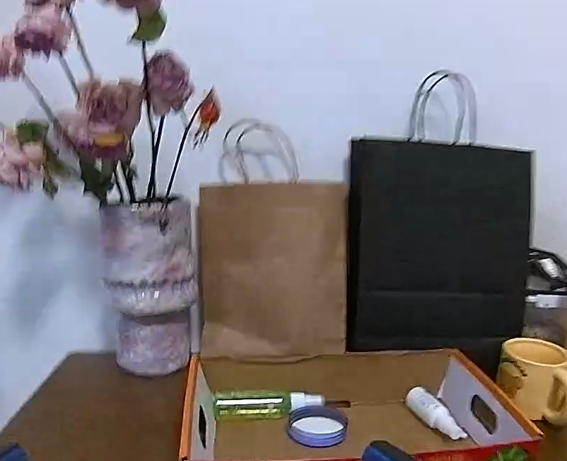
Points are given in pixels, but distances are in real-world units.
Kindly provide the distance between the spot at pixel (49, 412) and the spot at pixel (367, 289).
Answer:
Just about 439 millimetres.
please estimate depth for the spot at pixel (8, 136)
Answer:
Estimated at 555 millimetres.
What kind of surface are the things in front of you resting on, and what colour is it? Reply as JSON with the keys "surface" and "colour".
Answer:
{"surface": "table", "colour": "dark brown"}
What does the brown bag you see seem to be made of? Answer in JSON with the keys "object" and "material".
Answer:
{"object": "brown bag", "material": "paper"}
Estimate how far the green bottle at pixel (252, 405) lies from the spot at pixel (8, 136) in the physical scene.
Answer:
I get 428 millimetres.
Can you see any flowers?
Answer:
Yes, pinkish ones in a vase.
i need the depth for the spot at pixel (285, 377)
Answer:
About 615 millimetres.
